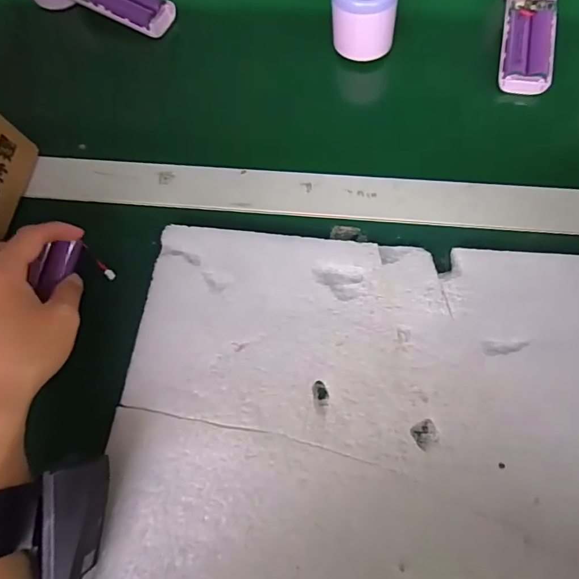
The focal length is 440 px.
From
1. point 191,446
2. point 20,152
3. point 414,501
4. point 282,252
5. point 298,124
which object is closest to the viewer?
point 414,501

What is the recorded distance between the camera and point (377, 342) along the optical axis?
1.024 feet

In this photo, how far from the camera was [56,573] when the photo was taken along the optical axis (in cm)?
26.5

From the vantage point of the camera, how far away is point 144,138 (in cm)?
43.5

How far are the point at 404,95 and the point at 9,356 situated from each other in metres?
0.41

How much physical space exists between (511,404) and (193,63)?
435 mm

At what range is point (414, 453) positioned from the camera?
28.6cm

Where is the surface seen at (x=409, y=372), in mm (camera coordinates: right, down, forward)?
(84, 58, 303)

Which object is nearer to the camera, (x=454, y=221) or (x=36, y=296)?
(x=36, y=296)

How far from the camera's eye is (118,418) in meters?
0.32

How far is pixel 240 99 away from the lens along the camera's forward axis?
1.506 ft

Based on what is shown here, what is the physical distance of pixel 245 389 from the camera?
313 mm

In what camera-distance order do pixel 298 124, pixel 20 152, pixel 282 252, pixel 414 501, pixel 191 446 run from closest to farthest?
pixel 414 501
pixel 191 446
pixel 282 252
pixel 20 152
pixel 298 124

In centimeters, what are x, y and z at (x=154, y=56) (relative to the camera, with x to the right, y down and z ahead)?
(-13.7, -24.0, 46.5)

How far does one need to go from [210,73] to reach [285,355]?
12.44 inches

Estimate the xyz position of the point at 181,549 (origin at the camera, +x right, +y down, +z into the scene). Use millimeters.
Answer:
(-67, 165, 288)

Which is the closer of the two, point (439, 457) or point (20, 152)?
point (439, 457)

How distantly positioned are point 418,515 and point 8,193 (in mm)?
398

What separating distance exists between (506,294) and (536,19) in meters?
0.26

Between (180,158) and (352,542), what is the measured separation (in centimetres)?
35.6

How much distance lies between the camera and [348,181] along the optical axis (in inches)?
14.43

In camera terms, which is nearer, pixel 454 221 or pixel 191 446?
pixel 191 446

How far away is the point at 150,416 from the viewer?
31.4cm
